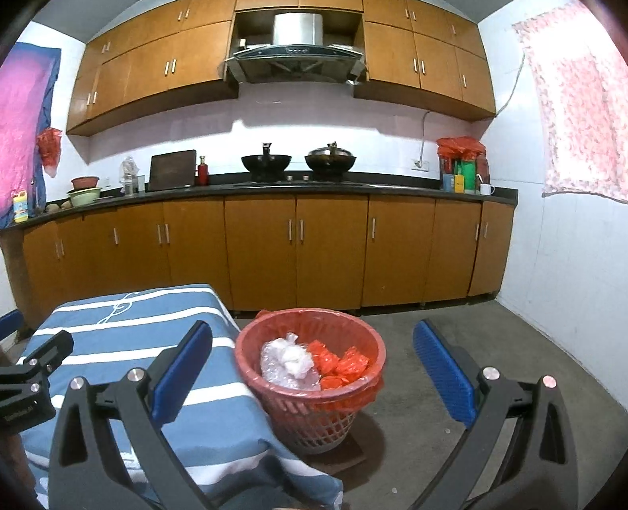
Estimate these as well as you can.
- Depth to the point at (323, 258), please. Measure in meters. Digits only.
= 1.324
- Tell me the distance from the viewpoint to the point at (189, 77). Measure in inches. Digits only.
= 44.5
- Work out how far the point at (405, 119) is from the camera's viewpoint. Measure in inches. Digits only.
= 65.0
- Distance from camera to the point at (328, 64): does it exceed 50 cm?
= yes
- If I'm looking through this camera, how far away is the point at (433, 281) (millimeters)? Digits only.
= 1415
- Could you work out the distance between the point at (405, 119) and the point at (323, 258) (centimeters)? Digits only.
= 133.6
